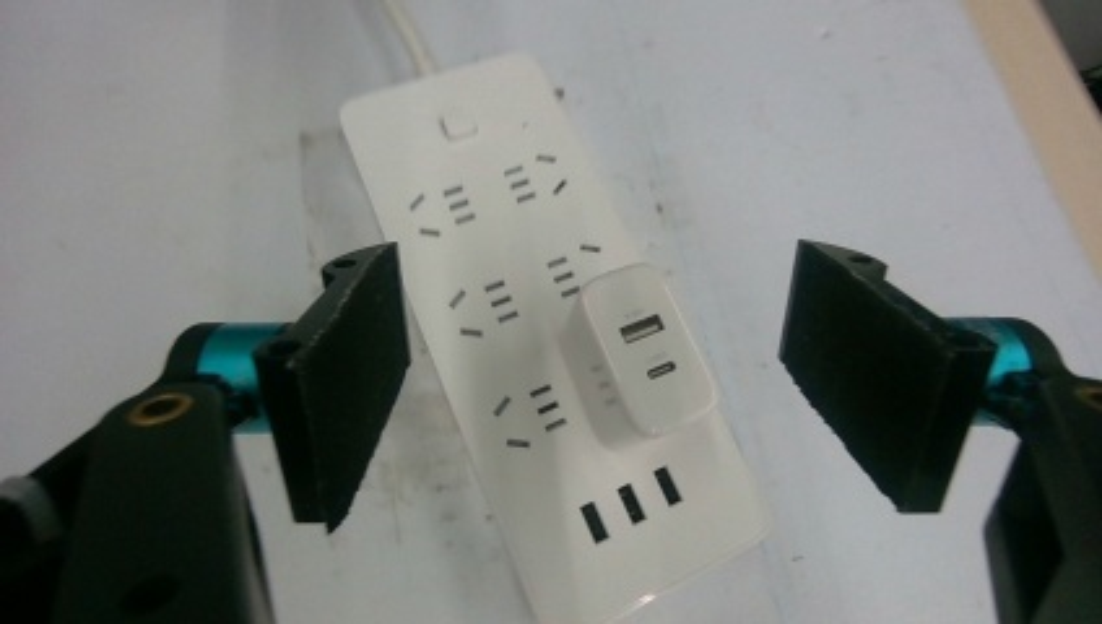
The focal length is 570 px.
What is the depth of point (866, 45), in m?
0.305
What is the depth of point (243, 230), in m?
0.236
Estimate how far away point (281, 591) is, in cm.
19.6
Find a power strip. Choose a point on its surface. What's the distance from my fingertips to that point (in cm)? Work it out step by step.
Where the fingertips would meet: pixel (594, 344), depth ≈ 11.2 cm
Power strip: pixel (625, 505), depth ≈ 18.8 cm
Forward = object depth - fingertip depth = 18.8 - 11.2 = 7.6 cm
Right of the fingertips ≈ 1.6 cm
Down from the fingertips ≈ 5.8 cm
Straight-line distance = √(forward² + right² + down²) = √(7.6² + 1.6² + 5.8²) = 9.7 cm
